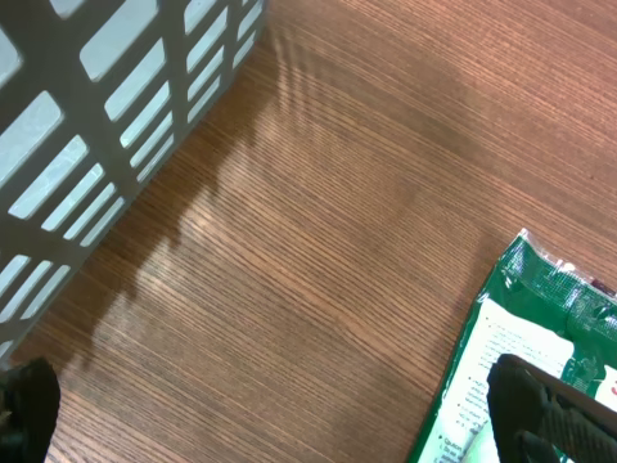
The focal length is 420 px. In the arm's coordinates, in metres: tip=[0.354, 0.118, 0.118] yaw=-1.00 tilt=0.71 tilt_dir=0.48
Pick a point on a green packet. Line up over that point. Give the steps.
Green packet: at (550, 317)
Spot straight below the gripper: (254, 355)
Gap right in the image ≈ 0.165 m
Gap up in the image ≈ 0.022 m
Image right, in the arm's axes = (cos(yaw), sin(yaw)) = (cos(-1.00), sin(-1.00)) = (0.540, -0.841)
Image up, in the arm's axes = (-sin(yaw), cos(yaw)) = (0.841, 0.540)
Move = gap right × image right + gap up × image up = 0.165 × (0.540, -0.841) + 0.022 × (0.841, 0.540) = (0.108, -0.127) m
Target = tip + move = (0.354, 0.118) + (0.108, -0.127) = (0.462, -0.009) m
Distance to move = √(0.108² + (-0.127)²) = 0.167 m
Lined up to begin with (within 0.02 m)? 0.167 ≥ 0.02, so no
